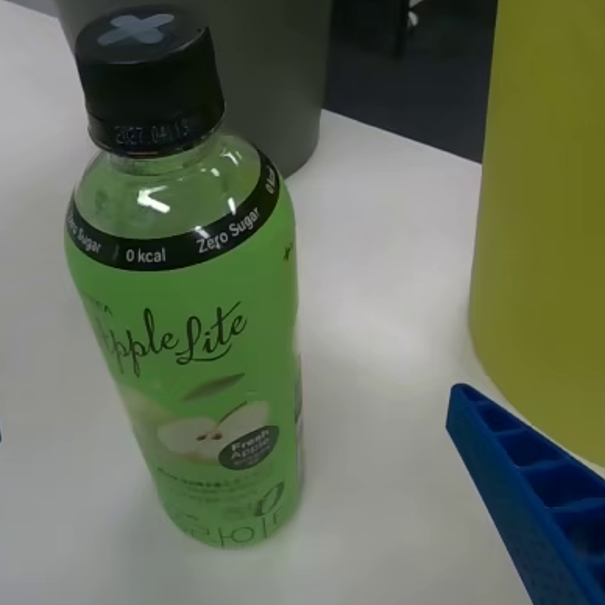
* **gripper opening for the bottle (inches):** 2.3
